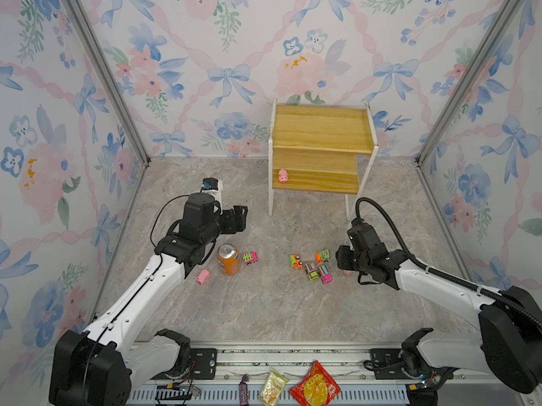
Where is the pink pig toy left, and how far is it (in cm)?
(204, 274), 89.1 cm
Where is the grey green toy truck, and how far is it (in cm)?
(312, 271), 88.8 cm
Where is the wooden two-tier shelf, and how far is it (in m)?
(331, 149), 0.797 m
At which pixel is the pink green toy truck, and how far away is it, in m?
(249, 257), 0.917 m
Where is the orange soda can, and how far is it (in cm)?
(227, 258), 83.5 cm
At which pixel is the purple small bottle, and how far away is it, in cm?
(244, 377), 73.5 cm
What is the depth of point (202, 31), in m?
0.87
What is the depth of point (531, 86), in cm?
80.0
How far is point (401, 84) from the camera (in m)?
1.01
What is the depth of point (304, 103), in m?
1.07
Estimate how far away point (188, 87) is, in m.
1.01
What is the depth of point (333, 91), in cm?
103.3
